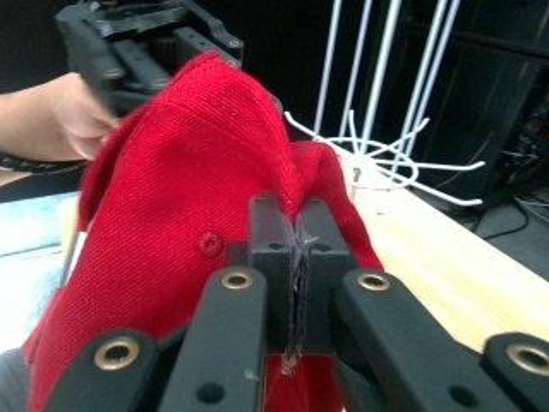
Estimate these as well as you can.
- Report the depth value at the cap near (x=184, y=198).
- 0.11 m
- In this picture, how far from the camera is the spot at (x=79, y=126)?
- 0.23 m
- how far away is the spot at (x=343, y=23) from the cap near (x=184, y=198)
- 1.58 m
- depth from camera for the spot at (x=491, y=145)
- 1.57 m
